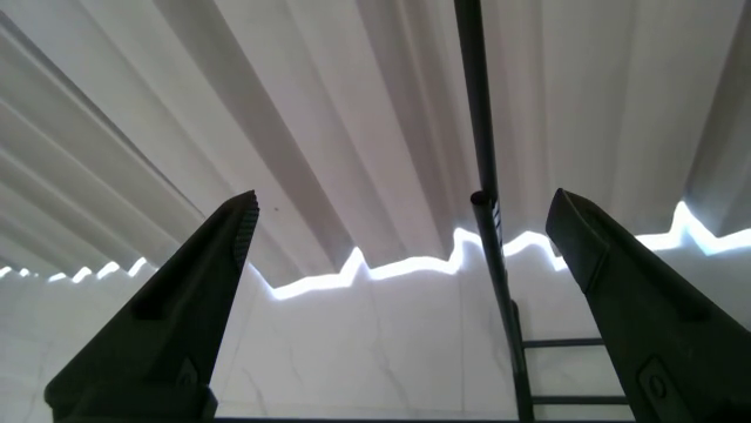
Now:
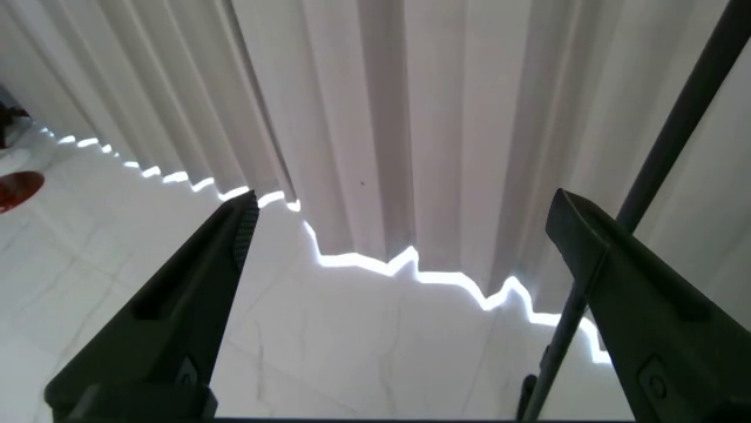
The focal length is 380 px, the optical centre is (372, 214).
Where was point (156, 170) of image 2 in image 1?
[86, 272]
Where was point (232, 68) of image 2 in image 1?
[109, 141]
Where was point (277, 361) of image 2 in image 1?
[277, 398]
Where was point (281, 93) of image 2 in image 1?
[164, 146]
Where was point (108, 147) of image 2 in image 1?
[25, 270]
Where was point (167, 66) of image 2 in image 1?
[40, 166]
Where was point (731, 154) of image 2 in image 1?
[573, 36]
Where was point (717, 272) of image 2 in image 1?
[613, 141]
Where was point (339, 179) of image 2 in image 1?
hidden
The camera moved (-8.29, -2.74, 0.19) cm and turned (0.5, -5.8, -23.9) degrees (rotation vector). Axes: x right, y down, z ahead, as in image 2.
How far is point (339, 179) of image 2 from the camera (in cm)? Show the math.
Match in image 1: hidden, so can't triangulate
Depth by eye ≈ 116.1 cm
